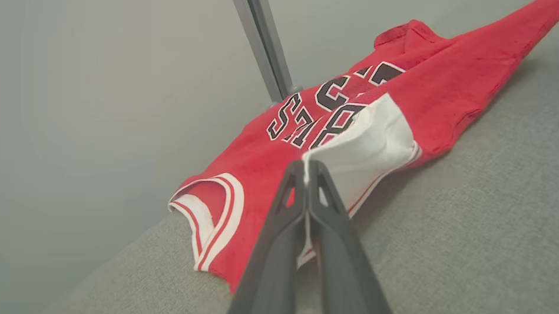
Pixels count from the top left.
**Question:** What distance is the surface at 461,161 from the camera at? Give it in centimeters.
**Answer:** About 24 centimeters.

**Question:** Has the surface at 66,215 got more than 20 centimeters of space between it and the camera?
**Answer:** Yep.

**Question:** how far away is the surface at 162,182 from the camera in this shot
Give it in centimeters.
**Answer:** About 56 centimeters.

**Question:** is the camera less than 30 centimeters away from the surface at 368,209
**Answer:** Yep.

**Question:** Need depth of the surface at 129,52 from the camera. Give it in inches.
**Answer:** About 17 inches.

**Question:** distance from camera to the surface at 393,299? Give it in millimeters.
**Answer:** About 182 millimeters.

